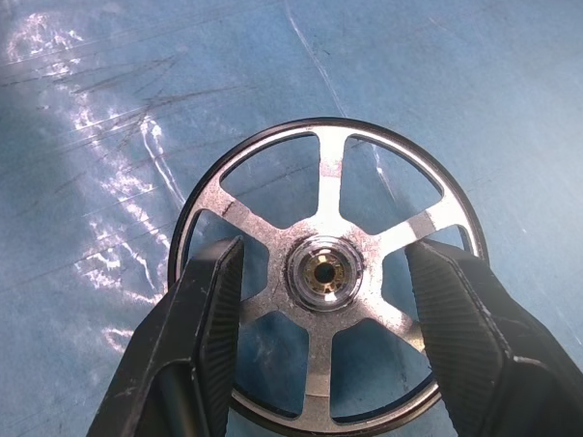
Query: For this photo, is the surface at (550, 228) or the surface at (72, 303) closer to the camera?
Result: the surface at (72, 303)
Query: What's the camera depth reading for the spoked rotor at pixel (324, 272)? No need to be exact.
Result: 4 inches
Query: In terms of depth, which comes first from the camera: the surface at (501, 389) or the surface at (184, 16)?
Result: the surface at (501, 389)
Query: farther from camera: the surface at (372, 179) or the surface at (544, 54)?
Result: the surface at (544, 54)
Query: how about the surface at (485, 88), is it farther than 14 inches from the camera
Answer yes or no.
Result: no
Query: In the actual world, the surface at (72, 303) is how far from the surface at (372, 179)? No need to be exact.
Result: 4 inches
